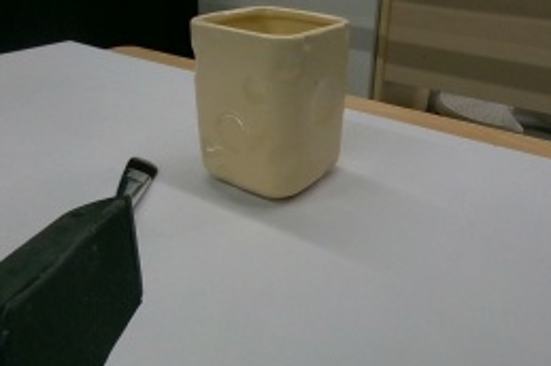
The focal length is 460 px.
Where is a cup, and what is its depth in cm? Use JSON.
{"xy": [273, 50], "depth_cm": 25.3}
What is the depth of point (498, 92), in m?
1.39
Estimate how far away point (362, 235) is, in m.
0.28
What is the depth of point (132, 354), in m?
0.20
